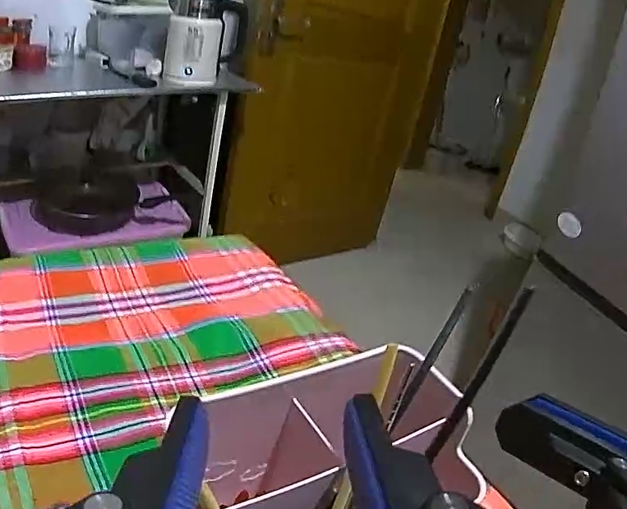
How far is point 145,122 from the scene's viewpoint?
4.897 ft

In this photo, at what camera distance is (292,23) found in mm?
1390

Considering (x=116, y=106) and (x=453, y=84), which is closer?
(x=116, y=106)

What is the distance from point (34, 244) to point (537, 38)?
3522 mm

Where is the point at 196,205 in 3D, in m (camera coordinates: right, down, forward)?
(-0.349, -0.149, 1.493)

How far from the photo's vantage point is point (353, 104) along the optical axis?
173.4 cm

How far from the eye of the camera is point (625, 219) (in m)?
0.88

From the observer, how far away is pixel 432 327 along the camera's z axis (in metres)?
1.82

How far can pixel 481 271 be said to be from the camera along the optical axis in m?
2.33

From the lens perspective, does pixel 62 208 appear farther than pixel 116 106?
No

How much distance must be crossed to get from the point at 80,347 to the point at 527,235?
2.73 m

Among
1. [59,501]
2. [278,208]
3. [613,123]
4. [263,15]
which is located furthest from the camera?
[278,208]

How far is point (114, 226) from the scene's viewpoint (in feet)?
4.19

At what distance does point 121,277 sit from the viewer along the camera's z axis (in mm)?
511

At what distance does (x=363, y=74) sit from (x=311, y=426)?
162.5 cm

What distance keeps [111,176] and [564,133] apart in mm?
2332

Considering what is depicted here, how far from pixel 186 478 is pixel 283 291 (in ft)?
1.49

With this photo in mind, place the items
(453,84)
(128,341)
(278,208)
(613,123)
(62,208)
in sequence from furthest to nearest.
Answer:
(453,84) > (278,208) > (62,208) > (613,123) > (128,341)

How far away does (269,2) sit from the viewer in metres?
1.31

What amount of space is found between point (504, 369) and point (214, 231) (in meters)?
1.03

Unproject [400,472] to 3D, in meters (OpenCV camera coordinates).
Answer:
(0.017, 0.041, 0.090)

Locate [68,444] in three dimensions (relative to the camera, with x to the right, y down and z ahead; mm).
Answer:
(-170, 133, 307)

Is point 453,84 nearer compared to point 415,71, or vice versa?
point 415,71
